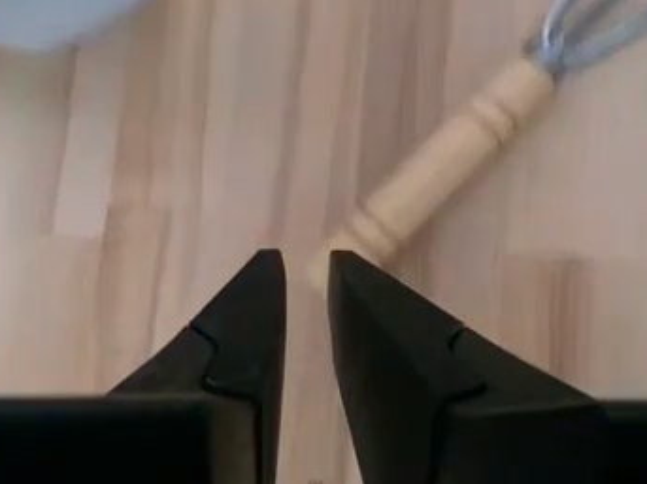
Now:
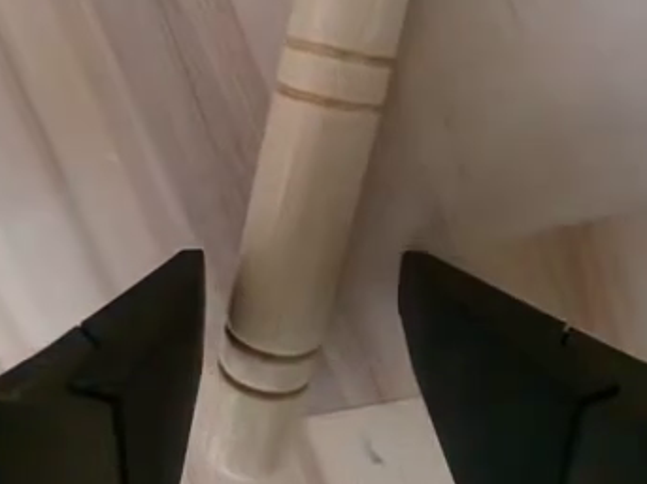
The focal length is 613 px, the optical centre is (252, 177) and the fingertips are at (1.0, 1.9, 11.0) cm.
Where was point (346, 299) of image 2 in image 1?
[428, 234]
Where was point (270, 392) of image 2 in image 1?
[368, 242]
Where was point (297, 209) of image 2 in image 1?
[436, 167]
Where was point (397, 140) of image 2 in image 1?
[497, 169]
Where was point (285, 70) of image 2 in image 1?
[476, 101]
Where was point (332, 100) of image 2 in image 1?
[487, 125]
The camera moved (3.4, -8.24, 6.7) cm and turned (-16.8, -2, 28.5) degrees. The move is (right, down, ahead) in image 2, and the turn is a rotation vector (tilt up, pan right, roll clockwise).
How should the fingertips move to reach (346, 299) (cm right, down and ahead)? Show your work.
Same point in image 1: (428, 234)
Lens distortion: small
Without the rotation = (428, 234) rotated by (16.8, 2, -28.5) degrees = (418, -43)
Shift in y = -43 - 299 = -342 px
Pixels from centre = -43 - 177 = -220 px
Depth = (focal length * move down - pixels from centre * move ahead) / shift = (613 * (-8.24) - (-220) * 6.7) / (-342) = (-5051.12 - (-1474)) / (-342) = -3577.12 / (-342) = 10.5 cm
Right of the camera = (x - centre x) * depth / focal length = (346 - 252) * 10.5 / 613 = 1.6 cm
Down from the camera = (y - centre y) * depth / focal length = (299 - 177) * 10.5 / 613 = 2.1 cm
From the fingertips = (right, down, depth) - fingertips = (1.6, 2.1, 10.5) - (1.0, 1.9, 11.0) = (0.6, 0.2, -0.5) cm
Would the fingertips close on that exact spot? yes
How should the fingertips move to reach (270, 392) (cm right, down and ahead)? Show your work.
Same point in image 1: (368, 242)
Lens distortion: small
Without the rotation = (368, 242) rotated by (16.8, 2, -28.5) degrees = (365, -4)
Shift in y = -4 - 392 = -396 px
Pixels from centre = -4 - 177 = -181 px
Depth = (focal length * move down - pixels from centre * move ahead) / shift = (613 * (-8.24) - (-181) * 6.7) / (-396) = (-5051.12 - (-1212.7)) / (-396) = -3838.42 / (-396) = 9.7 cm
Right of the camera = (x - centre x) * depth / focal length = (270 - 252) * 9.7 / 613 = 0.3 cm
Down from the camera = (y - centre y) * depth / focal length = (392 - 177) * 9.7 / 613 = 3.4 cm
From the fingertips = (right, down, depth) - fingertips = (0.3, 3.4, 9.7) - (1.0, 1.9, 11.0) = (-0.7, 1.5, -1.3) cm
Would the fingertips close on that exact spot? yes
